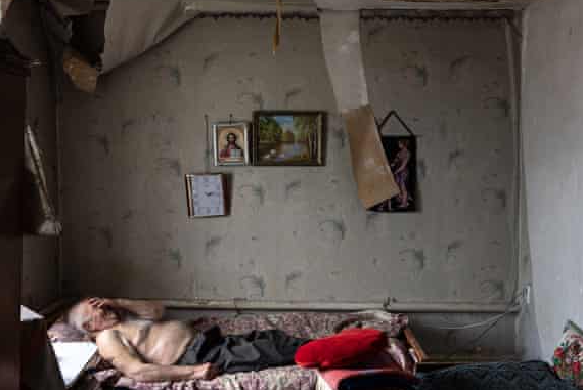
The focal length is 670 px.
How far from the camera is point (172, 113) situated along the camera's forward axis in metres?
4.71

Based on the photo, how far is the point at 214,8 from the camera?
15.2 feet

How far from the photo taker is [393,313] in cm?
471

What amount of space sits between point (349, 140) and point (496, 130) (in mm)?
1034

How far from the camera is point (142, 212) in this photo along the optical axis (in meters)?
4.75

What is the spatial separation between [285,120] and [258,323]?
55.3 inches

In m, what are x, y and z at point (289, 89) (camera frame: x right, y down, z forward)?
(-0.01, -0.73, 4.69)

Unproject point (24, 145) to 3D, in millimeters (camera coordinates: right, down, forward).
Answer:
(-637, -117, 1622)

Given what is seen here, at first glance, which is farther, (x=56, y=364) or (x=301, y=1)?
(x=301, y=1)

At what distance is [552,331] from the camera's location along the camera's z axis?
4116 millimetres

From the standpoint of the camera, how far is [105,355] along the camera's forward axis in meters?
3.90

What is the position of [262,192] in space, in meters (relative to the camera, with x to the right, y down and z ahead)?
(-0.20, -0.01, 4.72)

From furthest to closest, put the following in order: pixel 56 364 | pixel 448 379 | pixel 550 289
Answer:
1. pixel 550 289
2. pixel 448 379
3. pixel 56 364

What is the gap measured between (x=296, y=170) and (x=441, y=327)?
1498 millimetres

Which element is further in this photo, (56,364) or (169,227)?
(169,227)

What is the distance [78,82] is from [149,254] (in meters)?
1.26

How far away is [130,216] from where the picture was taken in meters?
4.76

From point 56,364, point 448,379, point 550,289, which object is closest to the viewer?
point 56,364

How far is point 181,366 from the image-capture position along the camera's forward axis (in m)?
3.88

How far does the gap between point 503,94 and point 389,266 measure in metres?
1.44

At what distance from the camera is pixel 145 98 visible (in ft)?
15.5

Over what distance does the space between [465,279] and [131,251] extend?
92.7 inches
